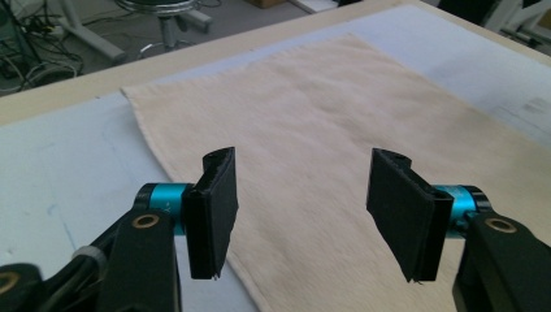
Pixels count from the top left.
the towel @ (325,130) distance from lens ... 29.8 centimetres
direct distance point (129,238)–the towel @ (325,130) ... 25.6 centimetres
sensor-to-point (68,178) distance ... 22.9 centimetres
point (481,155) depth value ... 30.0 centimetres
